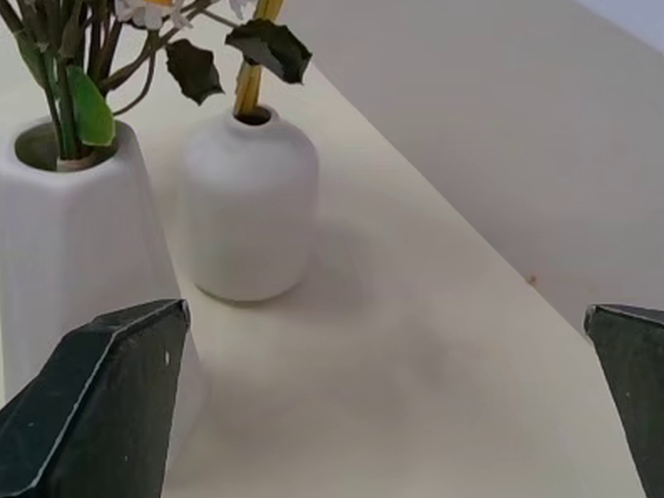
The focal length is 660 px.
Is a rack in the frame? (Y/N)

N.

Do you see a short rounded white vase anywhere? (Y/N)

Y.

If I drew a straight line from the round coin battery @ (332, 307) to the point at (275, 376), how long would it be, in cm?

Not in view.

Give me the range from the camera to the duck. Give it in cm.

Duck not visible.

